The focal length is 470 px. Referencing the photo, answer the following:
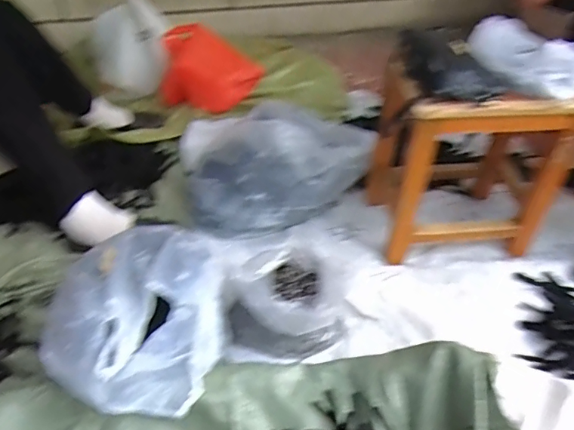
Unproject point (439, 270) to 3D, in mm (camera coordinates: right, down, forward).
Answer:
(318, 116, 980)

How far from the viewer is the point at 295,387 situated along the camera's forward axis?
0.768 metres

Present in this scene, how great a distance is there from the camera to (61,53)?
1.312 meters

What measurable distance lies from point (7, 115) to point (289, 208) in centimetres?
61.7

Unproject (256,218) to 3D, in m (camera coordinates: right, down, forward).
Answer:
(-0.065, 0.007, 1.007)

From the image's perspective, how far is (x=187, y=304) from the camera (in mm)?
743

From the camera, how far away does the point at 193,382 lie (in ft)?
2.335

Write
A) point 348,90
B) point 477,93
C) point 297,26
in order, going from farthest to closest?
point 297,26, point 348,90, point 477,93

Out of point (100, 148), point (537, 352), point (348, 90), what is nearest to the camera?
point (537, 352)

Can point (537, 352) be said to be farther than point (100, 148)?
No

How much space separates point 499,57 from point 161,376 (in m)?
0.740

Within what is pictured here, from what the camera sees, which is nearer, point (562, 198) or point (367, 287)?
point (367, 287)

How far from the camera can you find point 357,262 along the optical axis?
3.170 feet

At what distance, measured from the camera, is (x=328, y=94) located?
1375 millimetres

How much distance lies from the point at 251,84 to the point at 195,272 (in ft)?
2.469

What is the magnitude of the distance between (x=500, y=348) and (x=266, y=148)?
0.577m

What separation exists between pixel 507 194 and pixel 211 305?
0.784 metres

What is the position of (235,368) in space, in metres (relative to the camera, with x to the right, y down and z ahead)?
(-0.085, 0.252, 0.776)

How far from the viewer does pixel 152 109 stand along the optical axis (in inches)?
51.80

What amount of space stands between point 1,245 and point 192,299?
54.4 centimetres

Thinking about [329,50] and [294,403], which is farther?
[329,50]

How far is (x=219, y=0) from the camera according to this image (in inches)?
60.08

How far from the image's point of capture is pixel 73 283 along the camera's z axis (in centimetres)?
78.8
